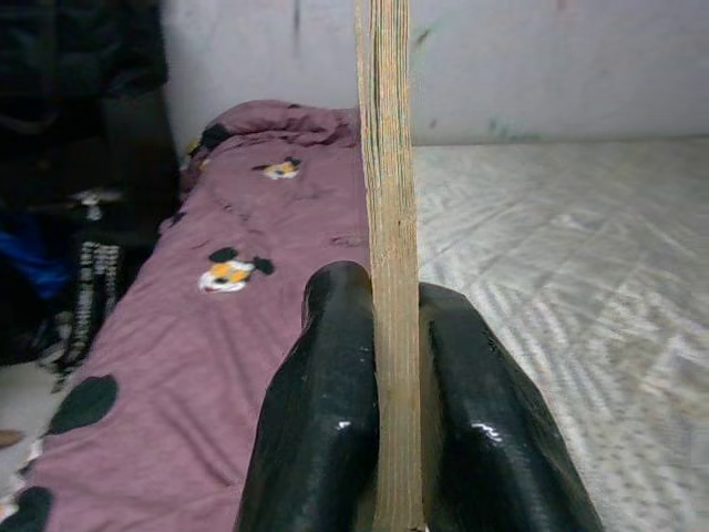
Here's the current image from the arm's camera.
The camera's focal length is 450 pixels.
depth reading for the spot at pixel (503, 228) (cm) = 91.2
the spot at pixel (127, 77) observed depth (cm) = 92.5
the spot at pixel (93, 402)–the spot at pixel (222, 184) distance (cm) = 63.6
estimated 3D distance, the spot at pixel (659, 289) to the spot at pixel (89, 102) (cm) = 113.5
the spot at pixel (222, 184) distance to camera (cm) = 105.5
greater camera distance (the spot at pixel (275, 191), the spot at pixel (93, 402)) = spot at pixel (275, 191)
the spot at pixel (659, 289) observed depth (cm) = 72.7
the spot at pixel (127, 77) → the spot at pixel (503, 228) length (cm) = 83.6
